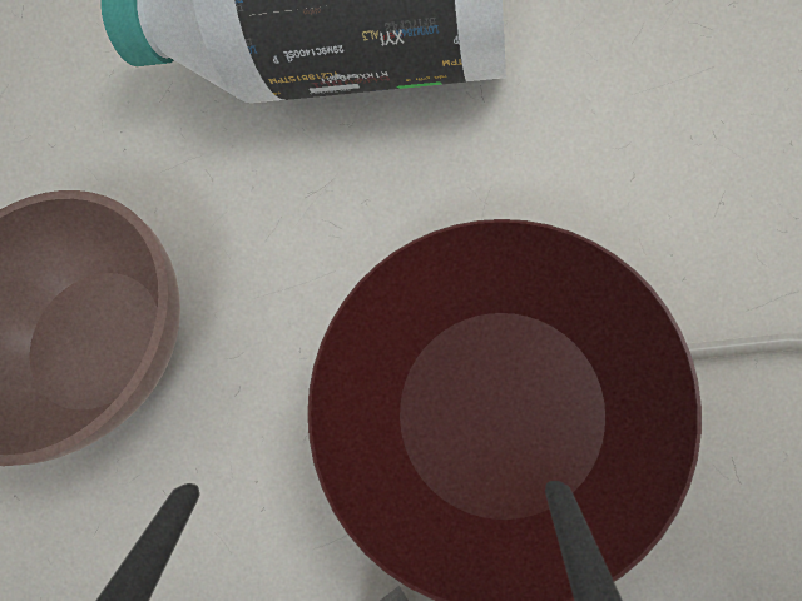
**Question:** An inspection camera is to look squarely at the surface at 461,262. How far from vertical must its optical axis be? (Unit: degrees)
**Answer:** 57°

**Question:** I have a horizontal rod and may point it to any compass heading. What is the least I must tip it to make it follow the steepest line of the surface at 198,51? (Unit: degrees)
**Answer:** 71°

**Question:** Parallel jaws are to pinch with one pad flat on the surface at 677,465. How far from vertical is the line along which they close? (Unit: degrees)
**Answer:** 66°

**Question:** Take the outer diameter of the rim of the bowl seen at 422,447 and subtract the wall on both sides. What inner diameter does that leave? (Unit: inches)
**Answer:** 4 inches

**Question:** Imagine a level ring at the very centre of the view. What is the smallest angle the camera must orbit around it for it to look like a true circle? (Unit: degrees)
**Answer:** 21°

